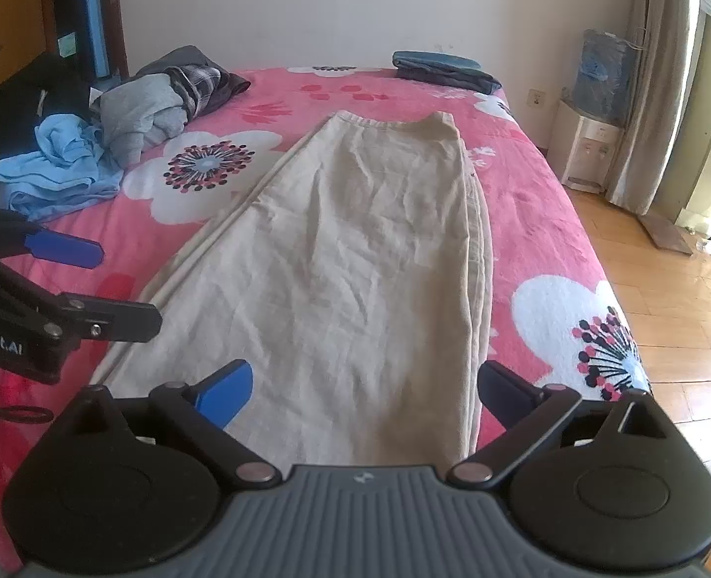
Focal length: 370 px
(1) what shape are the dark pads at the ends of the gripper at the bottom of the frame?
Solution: round, like discs
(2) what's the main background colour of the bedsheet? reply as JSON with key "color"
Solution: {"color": "pink"}
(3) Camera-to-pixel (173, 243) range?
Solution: 13.6 inches
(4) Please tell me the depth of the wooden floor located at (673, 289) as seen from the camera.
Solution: 41.6 inches
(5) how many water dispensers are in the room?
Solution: just one
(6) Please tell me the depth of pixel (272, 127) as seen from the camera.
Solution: 21.9 inches
